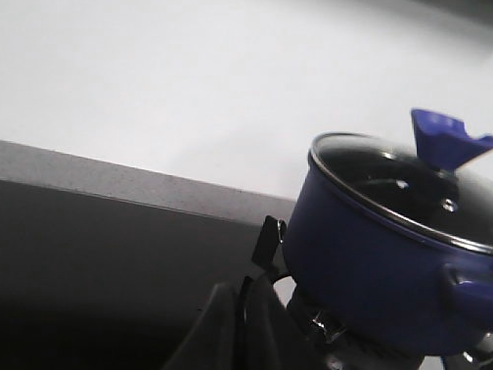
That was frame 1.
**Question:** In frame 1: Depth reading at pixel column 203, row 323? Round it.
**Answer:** 9 centimeters.

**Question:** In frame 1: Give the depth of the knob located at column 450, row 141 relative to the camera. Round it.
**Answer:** 30 centimeters.

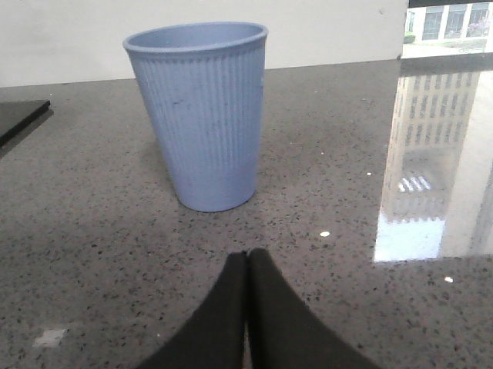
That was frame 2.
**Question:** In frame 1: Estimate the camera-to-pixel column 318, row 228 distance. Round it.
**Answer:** 32 centimeters.

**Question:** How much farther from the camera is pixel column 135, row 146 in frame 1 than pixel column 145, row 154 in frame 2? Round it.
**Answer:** 24 centimeters.

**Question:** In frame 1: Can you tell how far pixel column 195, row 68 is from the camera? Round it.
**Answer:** 54 centimeters.

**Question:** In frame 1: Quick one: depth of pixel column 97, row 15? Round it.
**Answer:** 50 centimeters.

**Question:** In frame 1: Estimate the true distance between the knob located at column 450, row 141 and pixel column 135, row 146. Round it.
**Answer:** 37 centimeters.

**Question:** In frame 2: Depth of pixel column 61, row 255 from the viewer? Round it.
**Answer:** 22 centimeters.

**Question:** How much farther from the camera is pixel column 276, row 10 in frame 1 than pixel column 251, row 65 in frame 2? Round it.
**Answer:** 33 centimeters.

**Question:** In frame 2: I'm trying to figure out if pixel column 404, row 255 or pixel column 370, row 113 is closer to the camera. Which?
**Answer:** Pixel column 404, row 255.

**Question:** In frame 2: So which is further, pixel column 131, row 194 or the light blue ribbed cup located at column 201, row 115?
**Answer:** Pixel column 131, row 194.

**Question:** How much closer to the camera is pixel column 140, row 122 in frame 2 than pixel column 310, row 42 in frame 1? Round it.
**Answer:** 15 centimeters.

